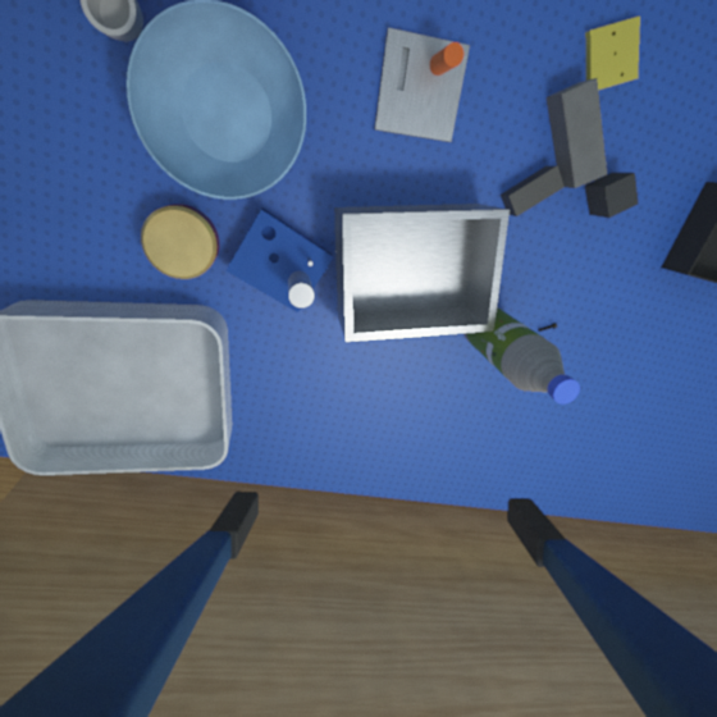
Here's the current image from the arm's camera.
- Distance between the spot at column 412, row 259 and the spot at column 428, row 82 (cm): 21 cm
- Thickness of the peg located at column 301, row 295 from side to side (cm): 3 cm
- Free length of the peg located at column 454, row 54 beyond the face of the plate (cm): 5 cm
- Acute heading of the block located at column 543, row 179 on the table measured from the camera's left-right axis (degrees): 30 degrees
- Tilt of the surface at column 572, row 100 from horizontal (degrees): 0 degrees
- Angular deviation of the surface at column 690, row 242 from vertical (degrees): 0 degrees
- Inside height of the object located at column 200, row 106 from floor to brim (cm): 6 cm
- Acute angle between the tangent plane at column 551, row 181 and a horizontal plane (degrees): 0 degrees
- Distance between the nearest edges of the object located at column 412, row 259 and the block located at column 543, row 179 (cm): 3 cm
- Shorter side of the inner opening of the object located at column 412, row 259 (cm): 13 cm
